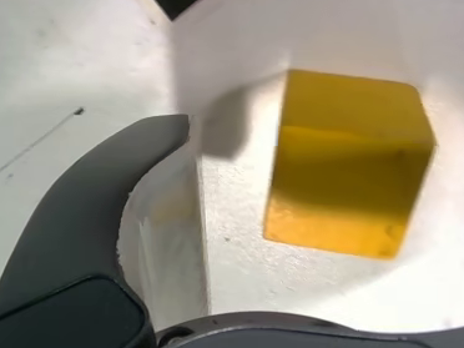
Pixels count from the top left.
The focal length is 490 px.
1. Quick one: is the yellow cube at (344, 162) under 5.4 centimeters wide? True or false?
true
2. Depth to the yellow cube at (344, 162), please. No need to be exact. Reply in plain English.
The yellow cube at (344, 162) has a depth from the camera of 13 centimeters.
